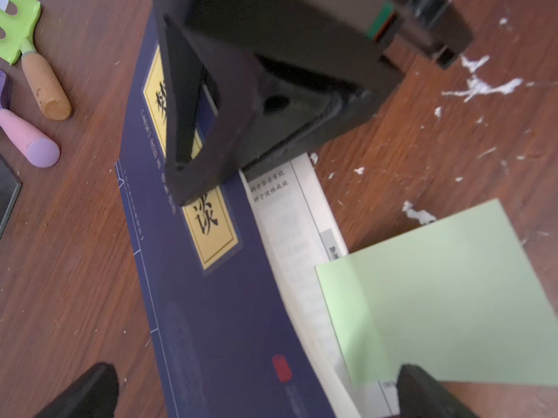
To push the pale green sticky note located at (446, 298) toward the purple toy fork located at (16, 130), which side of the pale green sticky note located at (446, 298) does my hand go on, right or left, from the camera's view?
right
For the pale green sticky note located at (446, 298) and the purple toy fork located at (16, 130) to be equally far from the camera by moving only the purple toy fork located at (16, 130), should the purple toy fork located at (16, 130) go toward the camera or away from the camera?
toward the camera
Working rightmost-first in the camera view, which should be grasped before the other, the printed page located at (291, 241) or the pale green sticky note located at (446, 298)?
the pale green sticky note
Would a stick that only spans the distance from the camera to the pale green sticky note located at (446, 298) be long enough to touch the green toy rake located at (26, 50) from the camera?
no
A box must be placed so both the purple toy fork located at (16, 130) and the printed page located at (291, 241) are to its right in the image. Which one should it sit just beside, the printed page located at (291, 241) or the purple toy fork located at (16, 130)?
the purple toy fork
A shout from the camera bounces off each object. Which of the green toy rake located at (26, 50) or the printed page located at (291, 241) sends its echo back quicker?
the printed page
